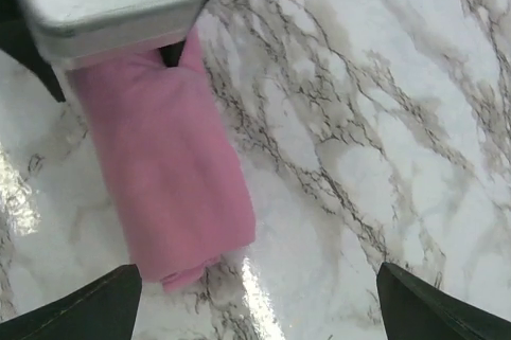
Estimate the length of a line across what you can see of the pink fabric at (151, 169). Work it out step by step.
Real span: about 7.2 cm
Edges: (107, 185), (229, 144)
Span in pixels = sqrt((229 - 107)^2 + (185 - 144)^2) = 129 px
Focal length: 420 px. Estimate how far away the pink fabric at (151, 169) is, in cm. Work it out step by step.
Depth = focal length * real span / span in pixels = 420 * 7.2 / 129 = 23.4 cm
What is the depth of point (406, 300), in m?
0.118
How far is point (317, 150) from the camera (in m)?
0.309
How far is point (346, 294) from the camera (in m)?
0.309
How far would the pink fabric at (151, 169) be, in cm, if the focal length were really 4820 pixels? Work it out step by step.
Depth = focal length * real span / span in pixels = 4820 * 7.2 / 129 = 269.0 cm
